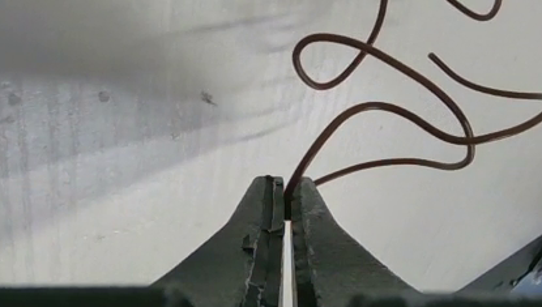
The distance between the camera and the spot at pixel (359, 157) comes out to 9 inches.
When the spot at pixel (48, 47) and the spot at pixel (508, 162) are compared by distance to the camera, the closer is the spot at pixel (48, 47).
The camera sees the spot at pixel (140, 28) at a depth of 5 inches.
